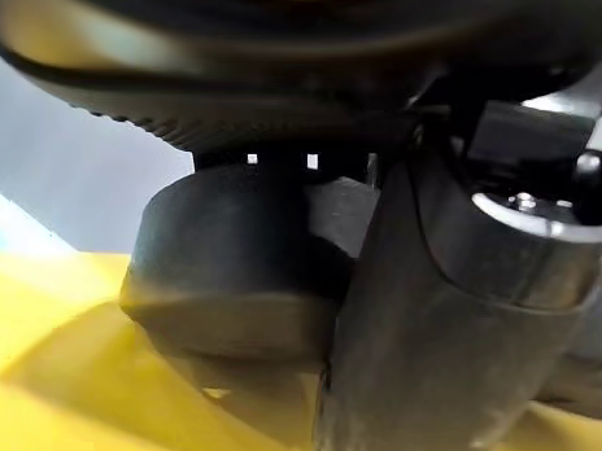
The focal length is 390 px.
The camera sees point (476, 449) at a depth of 2.6 inches.
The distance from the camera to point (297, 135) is 2.8 inches.
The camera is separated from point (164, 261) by 3.5 inches.
